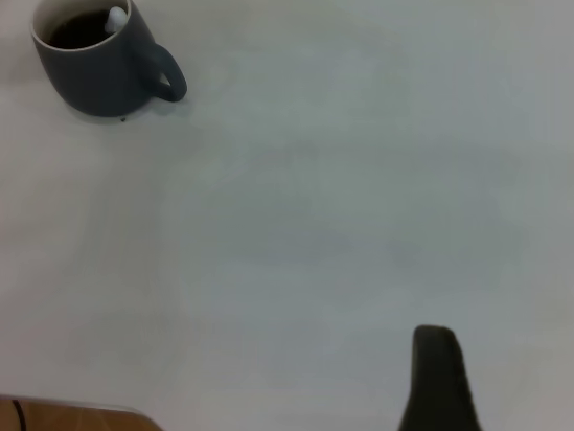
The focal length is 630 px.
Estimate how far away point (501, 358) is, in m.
0.470
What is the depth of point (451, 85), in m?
0.597
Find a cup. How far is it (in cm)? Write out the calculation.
Location: (108, 77)
Endpoints: (55, 89), (145, 24)
Size in pixels = √((145 - 55)² + (89 - 24)²) = 111 px
Real size ≈ 9.4 cm
Distance from the camera = focal length × real size / size in pixels = 630 × 9.4 / 111 = 53.4 cm
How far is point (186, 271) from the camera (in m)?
0.502
